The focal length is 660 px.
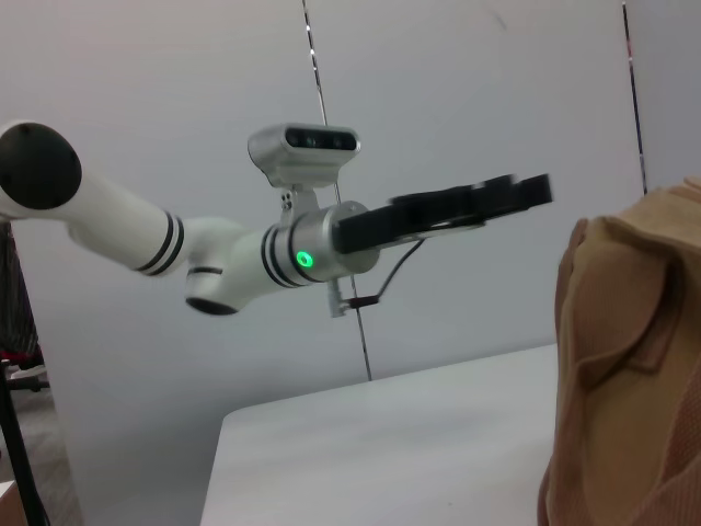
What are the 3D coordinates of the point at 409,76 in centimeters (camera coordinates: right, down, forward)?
(6.4, -23.5, 82.9)

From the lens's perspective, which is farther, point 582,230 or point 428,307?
point 428,307

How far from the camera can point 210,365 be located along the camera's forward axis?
823mm

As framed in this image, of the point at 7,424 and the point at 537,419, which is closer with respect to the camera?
the point at 537,419

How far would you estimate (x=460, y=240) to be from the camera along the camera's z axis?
862 millimetres

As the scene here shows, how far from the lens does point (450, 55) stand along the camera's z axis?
2.735 feet

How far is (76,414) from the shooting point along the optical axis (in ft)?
2.648

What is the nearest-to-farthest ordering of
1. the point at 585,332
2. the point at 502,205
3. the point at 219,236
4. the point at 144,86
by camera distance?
the point at 585,332 → the point at 502,205 → the point at 219,236 → the point at 144,86

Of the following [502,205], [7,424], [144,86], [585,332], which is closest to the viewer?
[585,332]

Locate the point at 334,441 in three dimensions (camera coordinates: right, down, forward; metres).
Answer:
(-0.023, 0.176, 0.663)

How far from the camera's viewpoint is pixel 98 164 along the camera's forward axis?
0.785m

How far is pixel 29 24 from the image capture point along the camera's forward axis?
0.756m

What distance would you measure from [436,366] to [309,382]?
6.63 inches

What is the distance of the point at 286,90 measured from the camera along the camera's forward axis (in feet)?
2.647

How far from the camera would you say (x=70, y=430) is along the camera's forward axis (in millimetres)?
809

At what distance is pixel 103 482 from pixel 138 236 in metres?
0.431

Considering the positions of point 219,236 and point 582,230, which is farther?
point 219,236

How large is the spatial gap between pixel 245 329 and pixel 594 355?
0.550m

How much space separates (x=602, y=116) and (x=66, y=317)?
2.347ft

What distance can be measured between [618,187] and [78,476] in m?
0.776

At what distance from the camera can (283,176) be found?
0.528 metres

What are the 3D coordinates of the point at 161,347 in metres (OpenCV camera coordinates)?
(-0.239, 0.102, 0.812)

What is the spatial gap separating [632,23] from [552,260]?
315 millimetres
